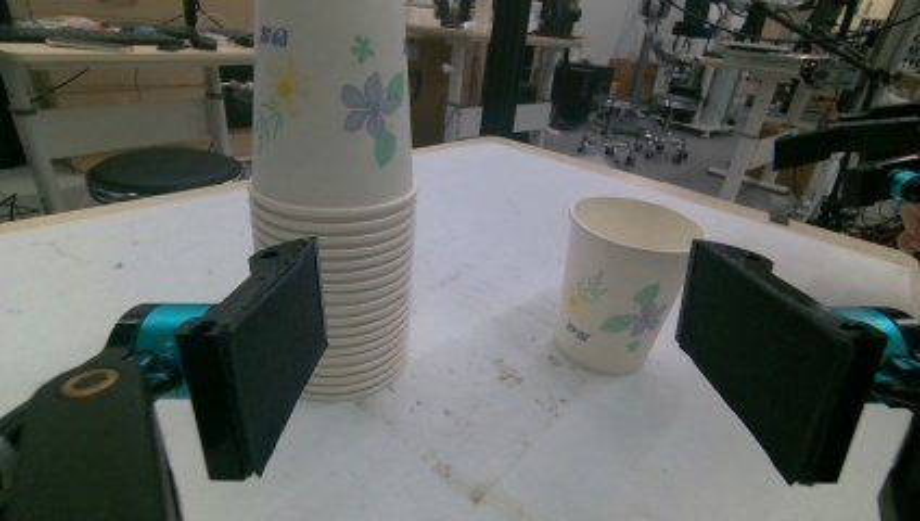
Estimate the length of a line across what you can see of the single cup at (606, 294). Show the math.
Real size ≈ 10.0 cm
Endpoints: (579, 362), (645, 202)
Size in the image = √((645 - 579)² + (362 - 202)²) = 173 px
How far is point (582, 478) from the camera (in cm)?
19.6
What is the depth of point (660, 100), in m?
4.082
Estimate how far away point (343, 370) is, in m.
0.213
